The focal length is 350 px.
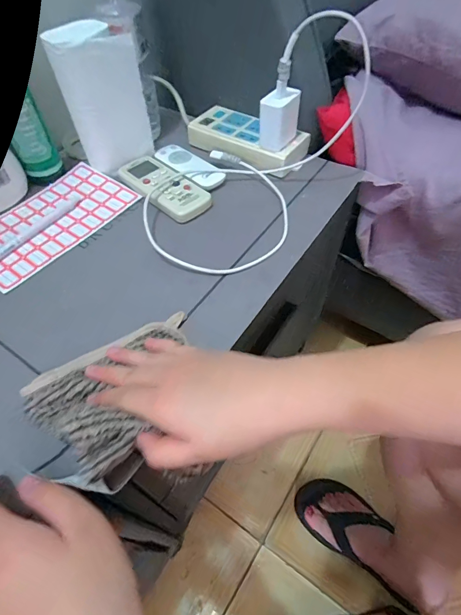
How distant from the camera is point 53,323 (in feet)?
1.157

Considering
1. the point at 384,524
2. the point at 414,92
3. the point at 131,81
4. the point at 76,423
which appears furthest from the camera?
the point at 384,524

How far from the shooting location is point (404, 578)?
52.7 centimetres

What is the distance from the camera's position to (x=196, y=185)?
448mm

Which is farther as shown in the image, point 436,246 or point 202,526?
point 202,526

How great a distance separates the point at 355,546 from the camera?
1.807 ft

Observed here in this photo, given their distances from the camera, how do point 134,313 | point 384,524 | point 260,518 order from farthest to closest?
point 260,518 > point 384,524 > point 134,313

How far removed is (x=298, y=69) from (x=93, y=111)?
266 millimetres

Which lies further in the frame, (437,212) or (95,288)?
(437,212)

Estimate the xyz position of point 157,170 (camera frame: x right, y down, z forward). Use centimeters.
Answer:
(-9.7, -18.2, 46.7)

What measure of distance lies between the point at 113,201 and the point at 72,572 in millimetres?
384

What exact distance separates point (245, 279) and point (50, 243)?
0.228 metres

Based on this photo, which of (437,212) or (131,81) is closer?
(131,81)

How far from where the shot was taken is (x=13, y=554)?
0.599 ft

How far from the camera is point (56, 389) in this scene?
0.929ft

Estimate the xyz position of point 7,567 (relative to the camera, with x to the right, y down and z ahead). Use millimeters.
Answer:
(-113, 132, 179)

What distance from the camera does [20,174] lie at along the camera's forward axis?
451 millimetres

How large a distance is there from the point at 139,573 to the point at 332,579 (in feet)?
1.064

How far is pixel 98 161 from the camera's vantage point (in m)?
0.468

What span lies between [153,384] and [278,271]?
0.195 meters

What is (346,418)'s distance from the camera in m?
0.226

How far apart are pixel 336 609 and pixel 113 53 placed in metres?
0.840

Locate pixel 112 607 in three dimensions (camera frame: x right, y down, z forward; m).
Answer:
(-0.063, 0.158, 0.186)
